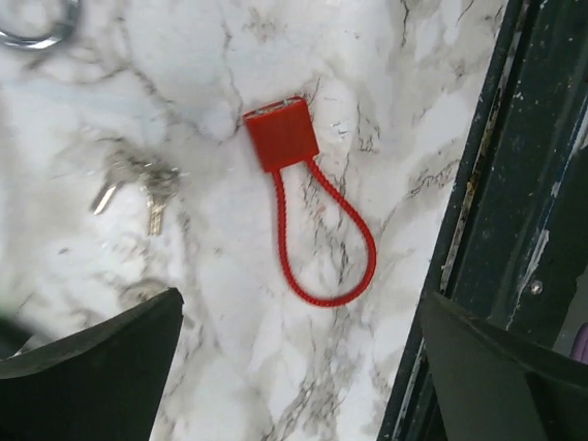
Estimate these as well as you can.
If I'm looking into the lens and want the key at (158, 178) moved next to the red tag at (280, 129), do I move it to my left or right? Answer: Left.
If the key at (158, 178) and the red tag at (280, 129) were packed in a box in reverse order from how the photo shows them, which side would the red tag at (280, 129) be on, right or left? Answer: Left.
